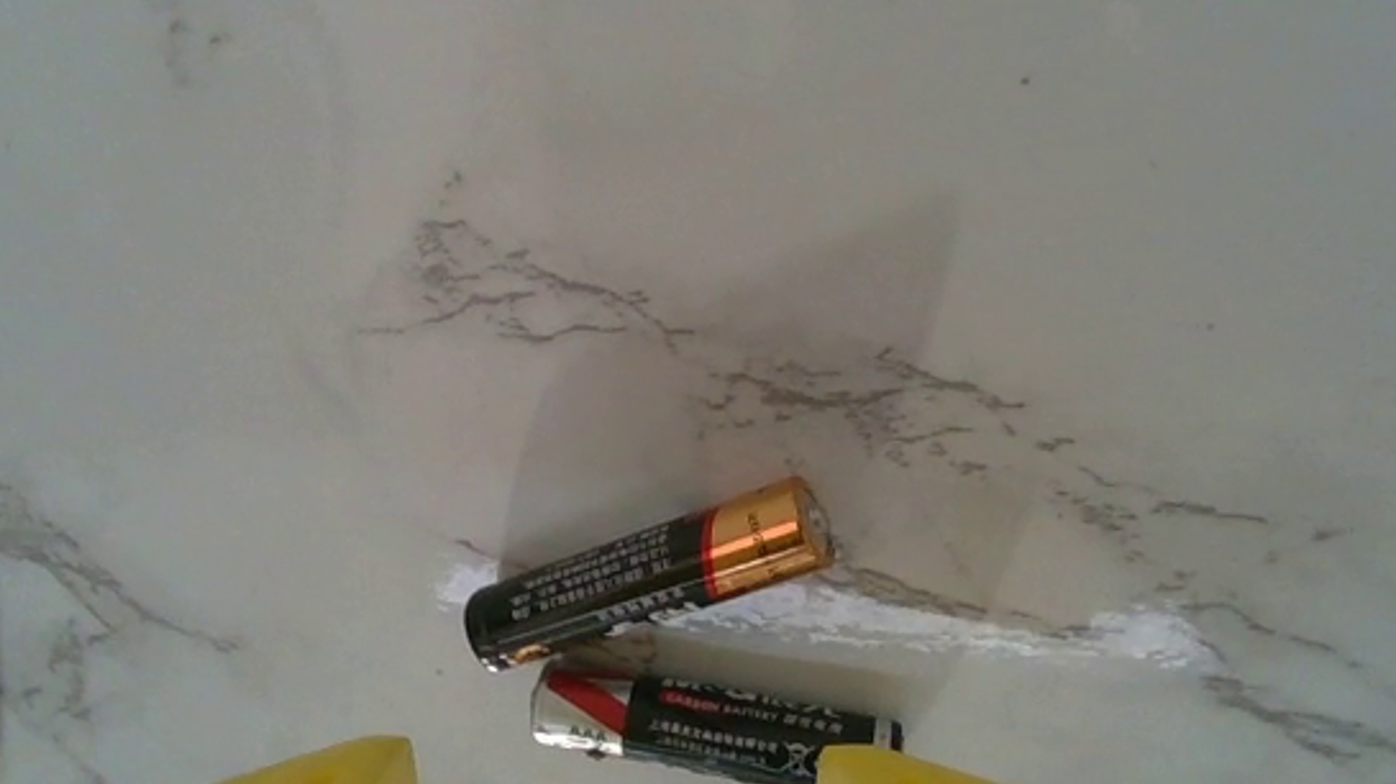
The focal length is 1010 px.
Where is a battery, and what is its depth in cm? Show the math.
Pixel: (700, 559)
Opposite edges: (467, 633), (822, 517)
Size in the image = sqrt((822 - 467)**2 + (633 - 517)**2) = 373 px
Real size ~ 4.3 cm
Depth = focal length * real size / size in the image = 1010 * 4.3 / 373 = 11.6 cm
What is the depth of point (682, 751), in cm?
11.5
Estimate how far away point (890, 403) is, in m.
0.10
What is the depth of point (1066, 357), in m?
0.10
